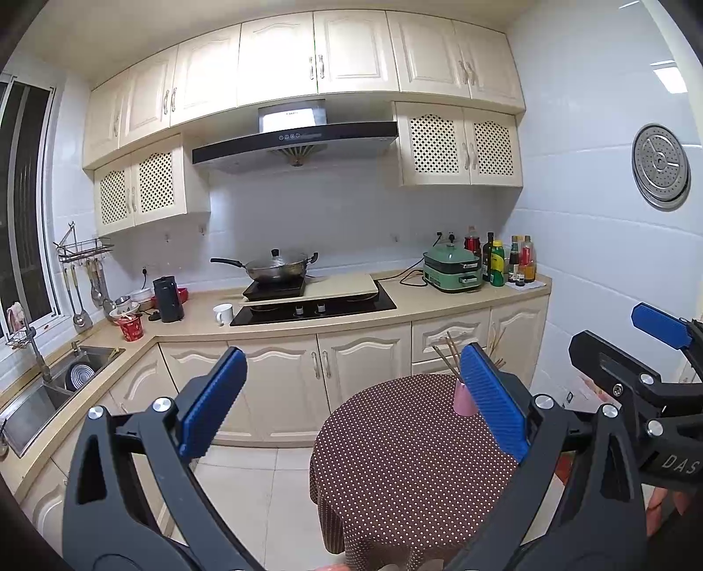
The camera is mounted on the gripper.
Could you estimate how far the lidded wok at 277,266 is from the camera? 121.7 cm.
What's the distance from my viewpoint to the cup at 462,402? 59.1 cm.
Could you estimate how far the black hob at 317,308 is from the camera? 122.0 cm.
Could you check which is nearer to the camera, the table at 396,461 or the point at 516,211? The table at 396,461.
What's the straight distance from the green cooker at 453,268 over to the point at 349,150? 79.0 cm.
